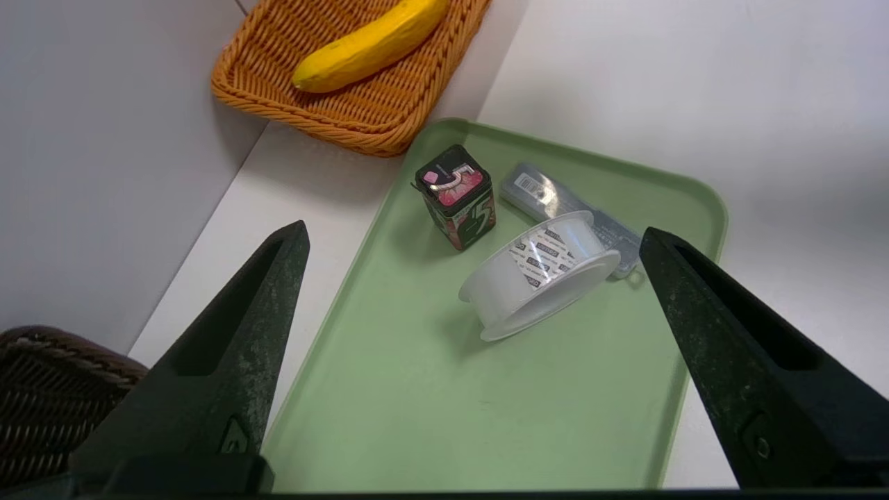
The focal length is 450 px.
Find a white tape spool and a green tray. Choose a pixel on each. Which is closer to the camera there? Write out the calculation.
White tape spool: at (542, 274), depth ~ 26.0 cm
Green tray: at (417, 389), depth ~ 34.5 cm
Depths: 26.0 < 34.5
Closer: white tape spool
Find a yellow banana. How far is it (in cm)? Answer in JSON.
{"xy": [368, 45], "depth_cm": 41.5}
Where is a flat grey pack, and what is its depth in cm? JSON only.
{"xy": [555, 201], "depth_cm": 36.3}
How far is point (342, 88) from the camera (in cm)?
44.7
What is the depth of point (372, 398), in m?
0.349
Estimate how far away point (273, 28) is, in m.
0.416
